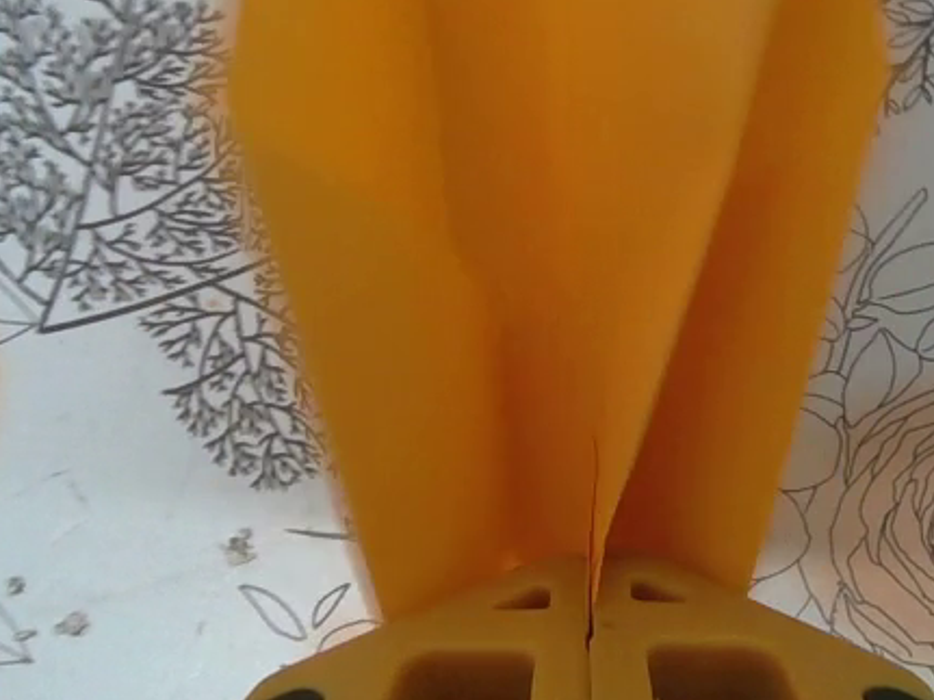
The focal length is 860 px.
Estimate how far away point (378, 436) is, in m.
0.101
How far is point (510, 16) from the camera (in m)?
0.097
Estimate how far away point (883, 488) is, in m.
0.107
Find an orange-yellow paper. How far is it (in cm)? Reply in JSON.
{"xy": [555, 66], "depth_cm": 9.7}
